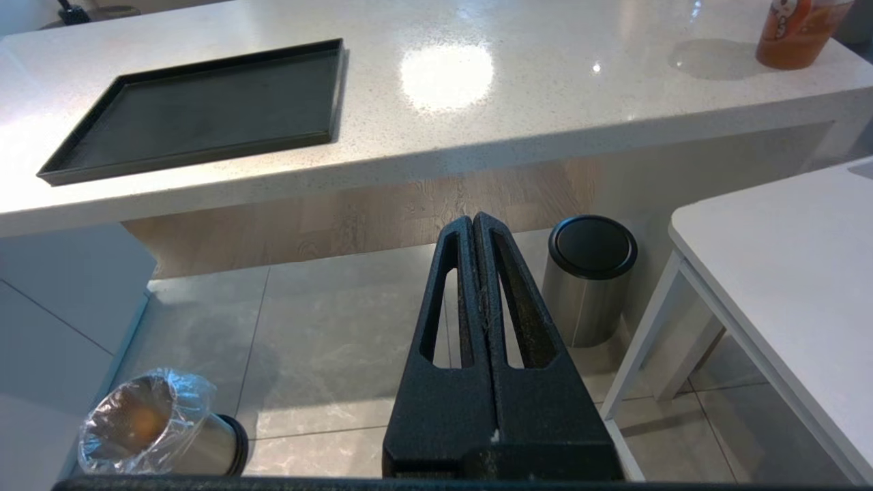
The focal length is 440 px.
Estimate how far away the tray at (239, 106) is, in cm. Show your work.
Physical size ≈ 36.9 cm
Edge pixels: (69, 135), (342, 89)
Size in pixels = √((342 - 69)² + (135 - 89)²) = 277 px
Distance from the camera = focal length · physical size / size in pixels = 440 · 36.9 / 277 = 58.6 cm
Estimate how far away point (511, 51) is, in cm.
59.1
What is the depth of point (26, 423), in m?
0.975
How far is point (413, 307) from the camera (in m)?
1.324
